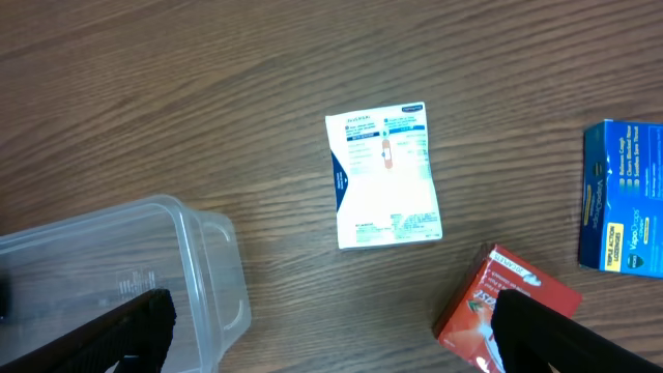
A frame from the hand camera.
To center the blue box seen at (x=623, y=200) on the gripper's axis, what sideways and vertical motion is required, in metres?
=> The sideways and vertical offset from the gripper's axis to the blue box seen at (x=623, y=200) is 0.214 m to the right and 0.040 m down.
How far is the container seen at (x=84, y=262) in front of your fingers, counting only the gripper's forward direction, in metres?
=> Still 0.204 m.
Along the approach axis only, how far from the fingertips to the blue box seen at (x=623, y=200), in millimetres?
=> Something like 146 mm.
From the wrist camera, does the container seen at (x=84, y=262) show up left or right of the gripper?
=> My answer: left.
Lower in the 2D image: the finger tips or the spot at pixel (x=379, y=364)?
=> In the 2D image, the spot at pixel (x=379, y=364) appears lower than the finger tips.
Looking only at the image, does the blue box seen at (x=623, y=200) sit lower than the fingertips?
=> No.
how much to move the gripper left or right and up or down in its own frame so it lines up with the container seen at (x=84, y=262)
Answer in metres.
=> You'd move 0.251 m to the left and 0.143 m down.
